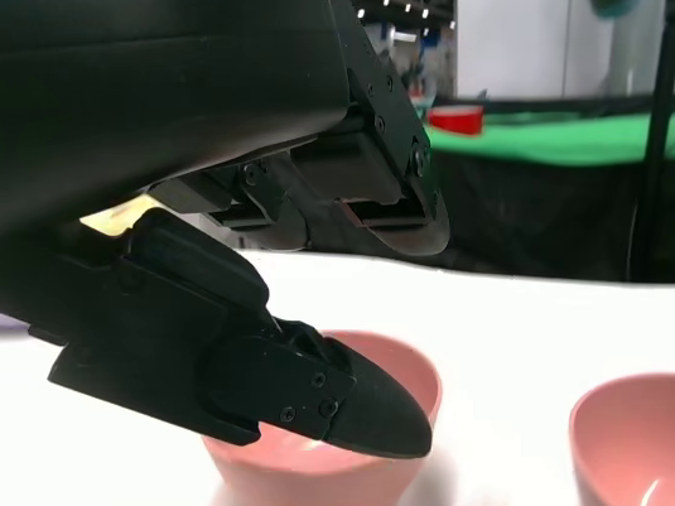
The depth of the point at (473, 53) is 99.0 in.
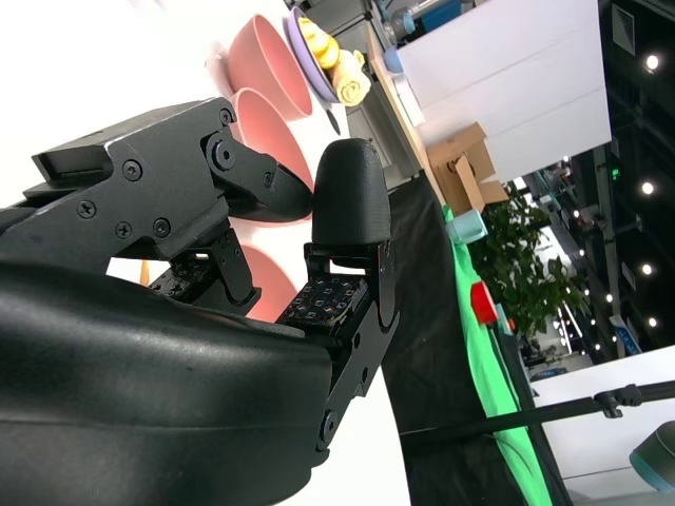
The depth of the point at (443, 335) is 35.4 in.
